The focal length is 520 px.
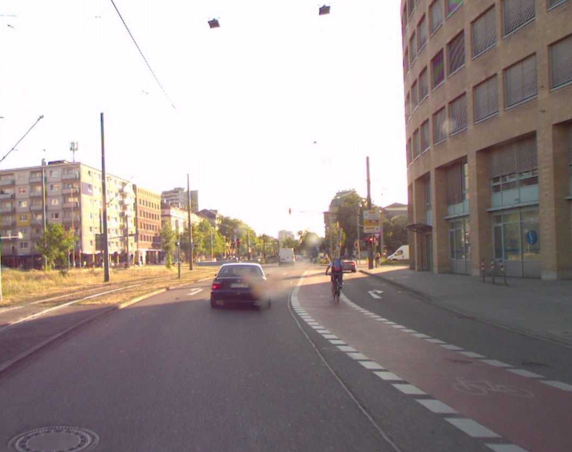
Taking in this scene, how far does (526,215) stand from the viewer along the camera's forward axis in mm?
30230

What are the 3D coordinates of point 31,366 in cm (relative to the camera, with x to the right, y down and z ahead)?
(-363, 199, 672)

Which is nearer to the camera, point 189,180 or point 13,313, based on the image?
point 13,313

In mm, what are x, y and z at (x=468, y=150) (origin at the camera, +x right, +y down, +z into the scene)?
(9454, -4058, 33538)

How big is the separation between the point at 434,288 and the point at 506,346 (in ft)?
48.3

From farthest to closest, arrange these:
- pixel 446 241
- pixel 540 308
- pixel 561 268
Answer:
pixel 446 241 → pixel 561 268 → pixel 540 308

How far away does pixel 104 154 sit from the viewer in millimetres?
33318

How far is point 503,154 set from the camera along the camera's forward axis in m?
31.6

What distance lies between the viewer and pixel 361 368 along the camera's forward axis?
7713 millimetres

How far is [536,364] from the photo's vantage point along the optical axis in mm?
8728

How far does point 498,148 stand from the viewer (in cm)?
3205

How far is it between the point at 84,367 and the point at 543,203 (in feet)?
82.5

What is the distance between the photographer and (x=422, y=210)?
142 feet

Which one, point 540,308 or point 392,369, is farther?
point 540,308

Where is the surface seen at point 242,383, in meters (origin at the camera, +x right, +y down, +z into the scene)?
(-0.58, 1.93, 6.49)

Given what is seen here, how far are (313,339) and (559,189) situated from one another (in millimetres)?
20288

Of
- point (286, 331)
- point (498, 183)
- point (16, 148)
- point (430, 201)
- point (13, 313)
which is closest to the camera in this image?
point (286, 331)

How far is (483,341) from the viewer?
10.9 metres

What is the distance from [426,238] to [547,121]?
16.6m

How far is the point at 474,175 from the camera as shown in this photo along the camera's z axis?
3298 cm

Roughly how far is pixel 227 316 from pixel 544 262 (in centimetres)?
1839

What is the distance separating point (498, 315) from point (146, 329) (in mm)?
9356

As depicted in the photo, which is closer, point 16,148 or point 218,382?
point 218,382
